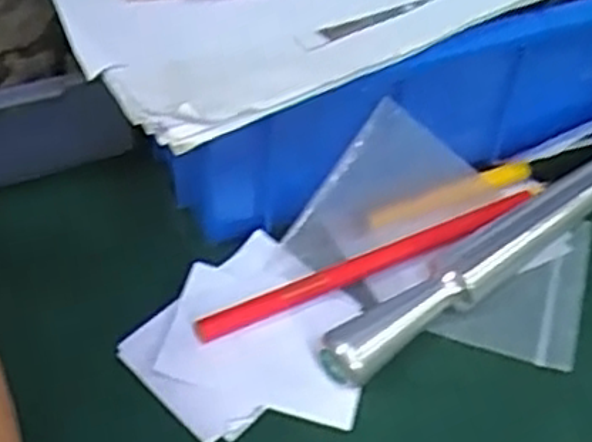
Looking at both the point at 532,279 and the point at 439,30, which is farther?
the point at 532,279

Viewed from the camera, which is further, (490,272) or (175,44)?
(490,272)

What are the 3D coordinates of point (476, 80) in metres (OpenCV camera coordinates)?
(0.071, -0.055, 0.348)

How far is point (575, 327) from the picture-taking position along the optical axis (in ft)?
1.13

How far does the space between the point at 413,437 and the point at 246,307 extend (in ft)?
0.25

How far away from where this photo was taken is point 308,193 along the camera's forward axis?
34.6 cm

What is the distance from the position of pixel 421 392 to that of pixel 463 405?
1.6 centimetres

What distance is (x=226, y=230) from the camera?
1.182ft

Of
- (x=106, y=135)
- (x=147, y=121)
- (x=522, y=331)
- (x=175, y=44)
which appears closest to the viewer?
(x=147, y=121)

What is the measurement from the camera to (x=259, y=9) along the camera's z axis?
320 mm

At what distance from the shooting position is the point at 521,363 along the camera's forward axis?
13.12 inches

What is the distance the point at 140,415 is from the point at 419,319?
109mm

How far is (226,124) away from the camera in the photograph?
0.28m

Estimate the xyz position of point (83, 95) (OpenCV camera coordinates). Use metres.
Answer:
(-0.085, -0.050, 0.348)

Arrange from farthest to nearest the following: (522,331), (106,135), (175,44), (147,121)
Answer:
(106,135), (522,331), (175,44), (147,121)

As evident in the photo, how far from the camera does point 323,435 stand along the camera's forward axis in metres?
0.31

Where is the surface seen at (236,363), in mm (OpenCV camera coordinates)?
(-22, 53, 323)

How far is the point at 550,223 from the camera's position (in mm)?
359

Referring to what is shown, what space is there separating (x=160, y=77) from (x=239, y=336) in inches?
3.95

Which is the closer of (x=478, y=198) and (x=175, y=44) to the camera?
(x=175, y=44)

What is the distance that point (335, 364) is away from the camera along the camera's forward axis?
312 mm

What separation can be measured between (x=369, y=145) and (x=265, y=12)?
6.5 centimetres

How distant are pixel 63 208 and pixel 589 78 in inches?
9.11
